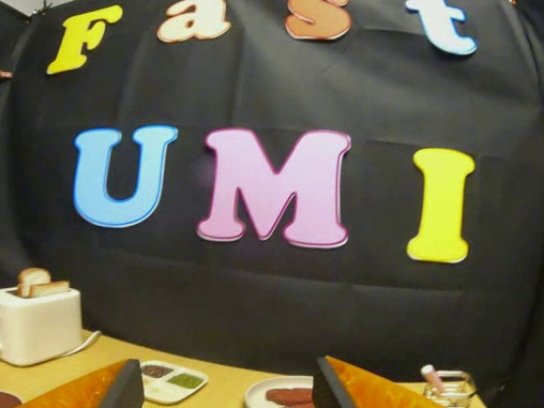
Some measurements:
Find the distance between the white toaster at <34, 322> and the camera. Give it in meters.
approximately 0.520m

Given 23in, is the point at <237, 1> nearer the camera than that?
no

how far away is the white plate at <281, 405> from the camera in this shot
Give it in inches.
approximately 19.7in

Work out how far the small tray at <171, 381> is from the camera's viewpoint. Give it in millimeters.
approximately 542mm

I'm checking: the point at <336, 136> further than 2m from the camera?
no

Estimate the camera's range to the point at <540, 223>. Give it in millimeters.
approximately 685mm

